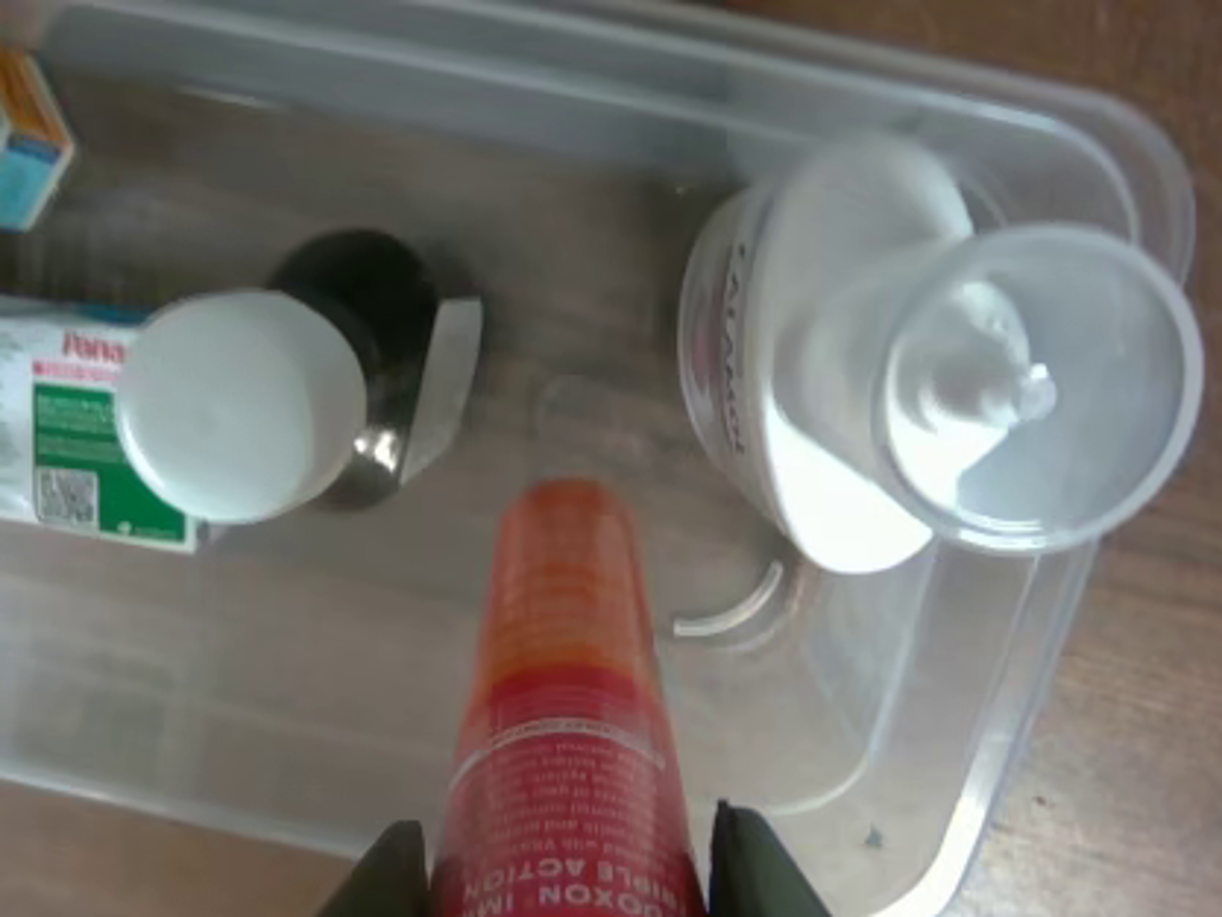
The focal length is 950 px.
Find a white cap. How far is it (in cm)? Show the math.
Location: (241, 408)
Opposite edges: (118, 407), (364, 407)
Apparent size = 364 - 118 = 246 px
Actual size: about 3.3 cm
Distance = focal length * actual size / apparent size = 950 * 3.3 / 246 = 12.7 cm
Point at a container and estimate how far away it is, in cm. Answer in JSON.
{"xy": [224, 689], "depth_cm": 26.4}
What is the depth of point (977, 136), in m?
0.129
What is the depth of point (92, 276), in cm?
23.8
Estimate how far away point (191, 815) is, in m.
0.275
